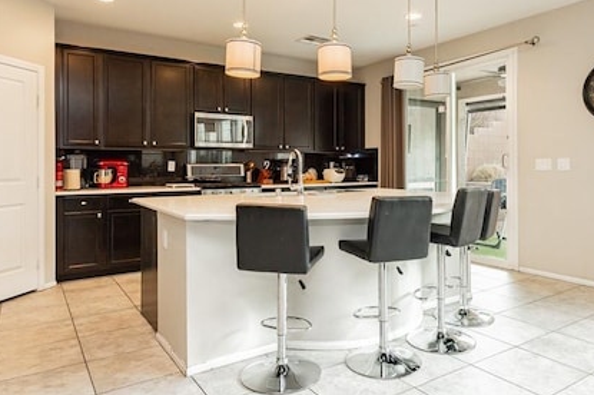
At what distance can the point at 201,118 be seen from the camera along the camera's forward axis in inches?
218

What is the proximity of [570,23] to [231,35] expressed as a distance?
3710 millimetres

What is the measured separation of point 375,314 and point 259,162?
13.1 feet

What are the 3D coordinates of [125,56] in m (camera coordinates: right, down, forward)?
(-1.96, -1.62, 5.06)

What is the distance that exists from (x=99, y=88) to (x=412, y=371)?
4.34 metres

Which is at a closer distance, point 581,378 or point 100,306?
point 581,378

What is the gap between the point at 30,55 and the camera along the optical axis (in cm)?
417

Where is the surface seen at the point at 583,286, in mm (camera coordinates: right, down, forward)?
(2801, 872, 4197)

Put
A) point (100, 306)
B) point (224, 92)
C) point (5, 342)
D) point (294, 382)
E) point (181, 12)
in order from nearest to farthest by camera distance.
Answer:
point (294, 382) → point (5, 342) → point (100, 306) → point (181, 12) → point (224, 92)

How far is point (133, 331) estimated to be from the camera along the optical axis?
128 inches

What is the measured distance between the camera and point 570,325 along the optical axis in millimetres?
3196

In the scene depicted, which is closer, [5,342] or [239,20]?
[5,342]

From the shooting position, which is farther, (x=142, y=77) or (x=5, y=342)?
(x=142, y=77)

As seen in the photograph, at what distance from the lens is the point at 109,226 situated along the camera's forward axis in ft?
15.7

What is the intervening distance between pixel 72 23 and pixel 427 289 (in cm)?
471

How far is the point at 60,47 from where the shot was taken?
4.69 meters

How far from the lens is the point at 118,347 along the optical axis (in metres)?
2.96

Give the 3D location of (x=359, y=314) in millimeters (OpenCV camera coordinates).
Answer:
(414, 756, 2847)

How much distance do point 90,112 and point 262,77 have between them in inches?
88.6

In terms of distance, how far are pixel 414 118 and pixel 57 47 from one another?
445 centimetres

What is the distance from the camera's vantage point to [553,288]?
13.6ft

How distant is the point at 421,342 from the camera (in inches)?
115

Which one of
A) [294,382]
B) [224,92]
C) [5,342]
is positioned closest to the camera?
[294,382]
